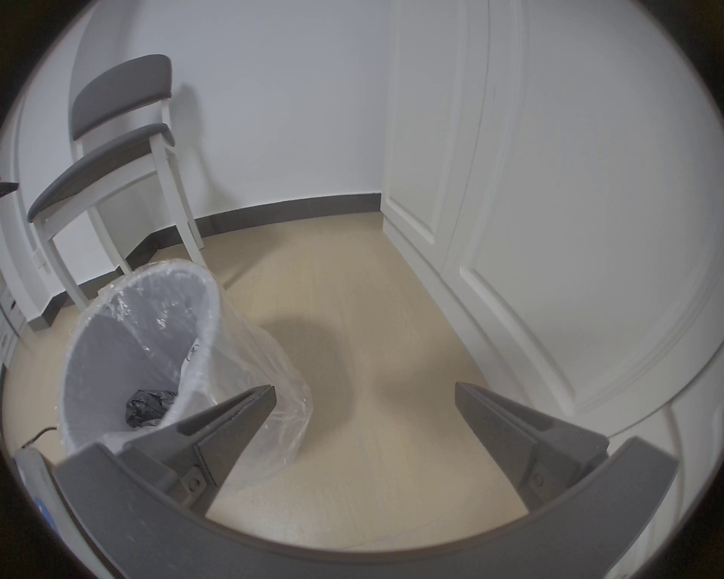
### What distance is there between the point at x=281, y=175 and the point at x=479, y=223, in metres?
0.739 m

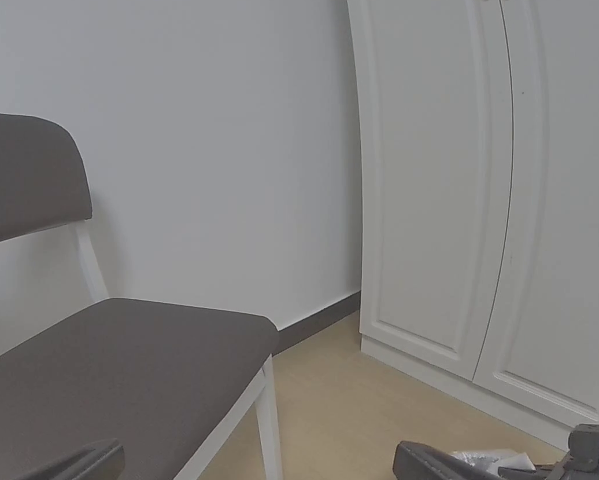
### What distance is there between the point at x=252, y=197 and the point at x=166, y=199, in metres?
0.255 m

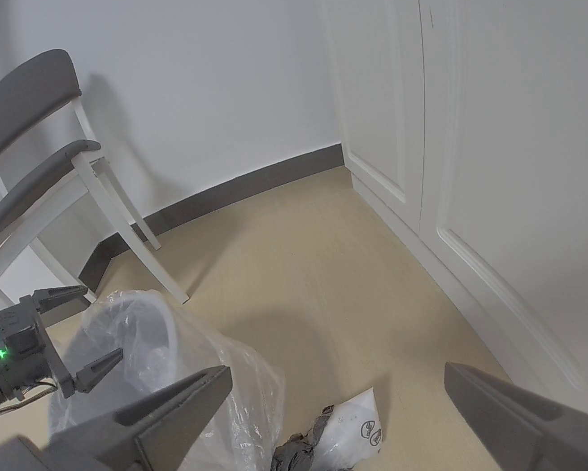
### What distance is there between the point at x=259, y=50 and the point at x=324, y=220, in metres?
0.589 m

